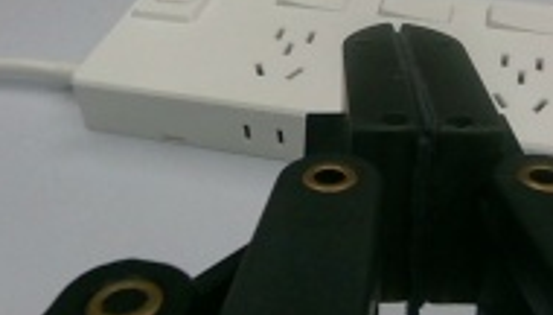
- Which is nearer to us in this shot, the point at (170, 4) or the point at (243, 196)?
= point at (243, 196)
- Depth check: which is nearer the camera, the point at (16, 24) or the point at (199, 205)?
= point at (199, 205)
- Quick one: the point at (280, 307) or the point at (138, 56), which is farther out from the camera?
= point at (138, 56)
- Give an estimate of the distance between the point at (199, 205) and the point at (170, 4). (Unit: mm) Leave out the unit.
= 94
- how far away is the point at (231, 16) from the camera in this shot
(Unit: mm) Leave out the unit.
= 262
